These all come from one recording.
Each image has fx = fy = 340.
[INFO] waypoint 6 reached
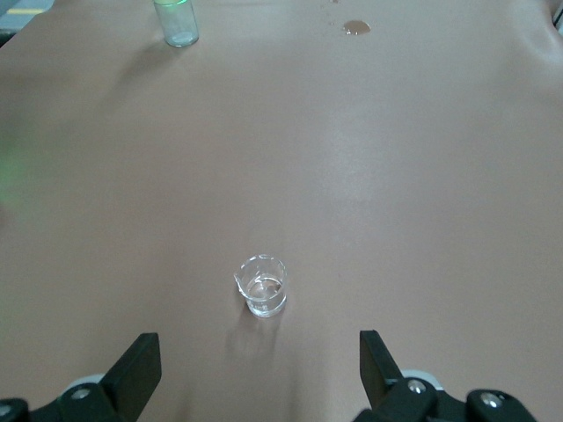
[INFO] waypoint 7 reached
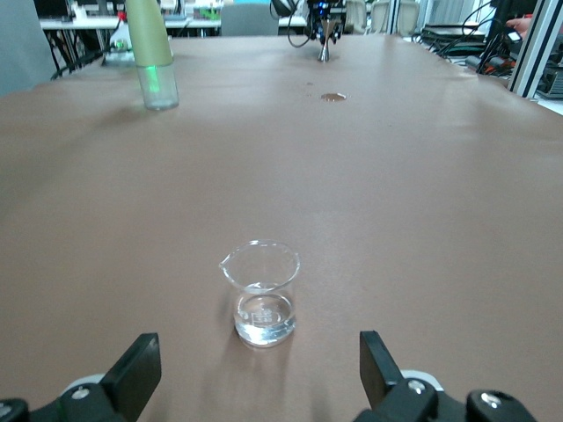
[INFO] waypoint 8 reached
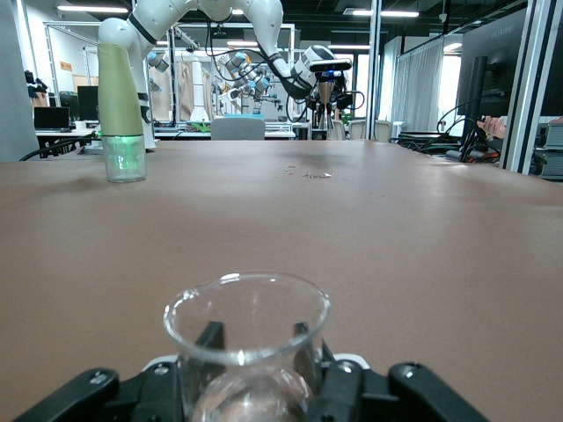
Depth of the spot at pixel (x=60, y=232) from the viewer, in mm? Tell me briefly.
357 mm, roughly.
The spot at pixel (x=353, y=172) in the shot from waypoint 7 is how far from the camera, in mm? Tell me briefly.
Maybe 459 mm.
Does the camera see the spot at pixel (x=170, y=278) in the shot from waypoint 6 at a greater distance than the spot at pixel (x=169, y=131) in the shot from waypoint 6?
No.
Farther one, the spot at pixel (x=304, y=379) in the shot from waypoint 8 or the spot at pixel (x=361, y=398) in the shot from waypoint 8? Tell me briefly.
The spot at pixel (x=304, y=379) in the shot from waypoint 8.
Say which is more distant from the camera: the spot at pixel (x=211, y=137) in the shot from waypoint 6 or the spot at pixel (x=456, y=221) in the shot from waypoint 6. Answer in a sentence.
The spot at pixel (x=211, y=137) in the shot from waypoint 6 is the more distant one.
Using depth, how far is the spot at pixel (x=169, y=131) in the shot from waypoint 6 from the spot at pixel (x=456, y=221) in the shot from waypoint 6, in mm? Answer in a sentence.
The distance is about 455 mm.
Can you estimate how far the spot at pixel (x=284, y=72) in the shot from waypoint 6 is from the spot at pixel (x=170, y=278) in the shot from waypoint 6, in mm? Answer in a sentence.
That's roughly 440 mm.
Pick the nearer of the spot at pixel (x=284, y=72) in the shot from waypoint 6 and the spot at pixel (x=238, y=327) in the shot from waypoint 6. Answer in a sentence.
The spot at pixel (x=238, y=327) in the shot from waypoint 6 sits closer.
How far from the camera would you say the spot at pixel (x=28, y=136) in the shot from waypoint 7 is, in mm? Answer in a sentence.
It's roughly 585 mm from the lens.
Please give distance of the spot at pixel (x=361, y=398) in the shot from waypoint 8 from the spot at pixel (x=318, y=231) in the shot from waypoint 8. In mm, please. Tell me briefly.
Best guess: 268 mm.
